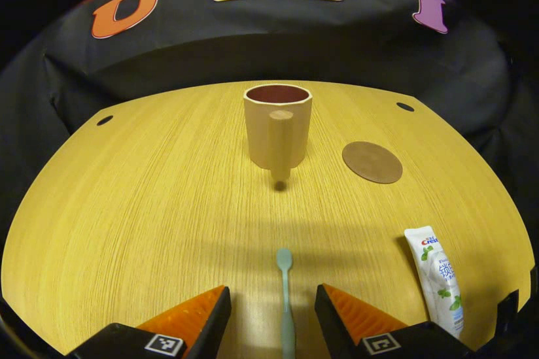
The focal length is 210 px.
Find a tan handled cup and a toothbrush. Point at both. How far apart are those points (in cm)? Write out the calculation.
Tan handled cup: pixel (275, 97), depth ~ 22.6 cm
Toothbrush: pixel (284, 256), depth ~ 16.7 cm
Gap across the image ~ 20.1 cm
Depth gap = 22.6 - 16.7 = 5.9 cm
Straight-line distance = sqrt(gap across the image**2 + depth gap**2) = sqrt(20.1**2 + 5.9**2) = 20.9 cm
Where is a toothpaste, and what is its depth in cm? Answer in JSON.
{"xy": [438, 282], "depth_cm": 12.3}
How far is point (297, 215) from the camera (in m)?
0.196
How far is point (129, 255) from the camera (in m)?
0.161
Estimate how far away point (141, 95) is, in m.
0.436
